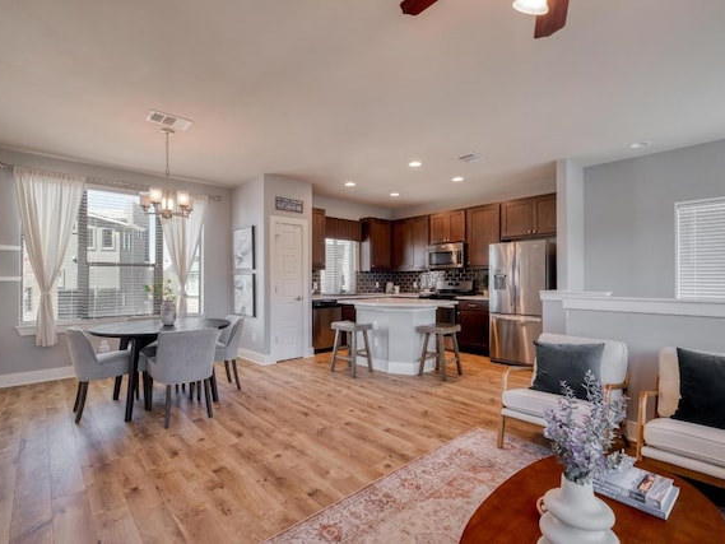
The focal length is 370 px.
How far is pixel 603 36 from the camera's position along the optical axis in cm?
229

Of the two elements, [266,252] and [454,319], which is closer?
[266,252]

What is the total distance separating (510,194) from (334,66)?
4691 millimetres

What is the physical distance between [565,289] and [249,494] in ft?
13.3

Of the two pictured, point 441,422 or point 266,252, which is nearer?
point 441,422

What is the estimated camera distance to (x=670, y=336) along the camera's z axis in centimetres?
277

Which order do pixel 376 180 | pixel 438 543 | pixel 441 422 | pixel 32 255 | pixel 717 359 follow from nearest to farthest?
pixel 438 543, pixel 717 359, pixel 441 422, pixel 32 255, pixel 376 180

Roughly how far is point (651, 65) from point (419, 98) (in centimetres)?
156

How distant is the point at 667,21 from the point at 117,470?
4.27 meters

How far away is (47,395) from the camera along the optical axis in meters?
3.79

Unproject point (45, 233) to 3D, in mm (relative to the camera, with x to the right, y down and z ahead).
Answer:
(-3767, -454, 4261)

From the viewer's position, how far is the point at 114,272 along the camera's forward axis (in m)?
4.85

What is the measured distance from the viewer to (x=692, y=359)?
7.66 feet

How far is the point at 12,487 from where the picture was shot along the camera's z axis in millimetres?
2153

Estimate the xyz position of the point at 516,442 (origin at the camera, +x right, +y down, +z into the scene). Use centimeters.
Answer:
(116, 129, 285)

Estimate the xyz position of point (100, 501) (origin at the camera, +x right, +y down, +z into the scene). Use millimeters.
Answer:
(-1480, 1292, 2035)

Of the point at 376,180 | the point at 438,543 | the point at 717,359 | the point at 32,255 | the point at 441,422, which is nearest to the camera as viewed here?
the point at 438,543

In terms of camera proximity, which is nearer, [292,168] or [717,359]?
[717,359]

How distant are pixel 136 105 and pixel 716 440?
4.49 meters

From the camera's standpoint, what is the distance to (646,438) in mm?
2225

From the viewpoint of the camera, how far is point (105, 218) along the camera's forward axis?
189 inches

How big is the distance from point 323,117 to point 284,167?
5.51ft

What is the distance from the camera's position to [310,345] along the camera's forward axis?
5.77m
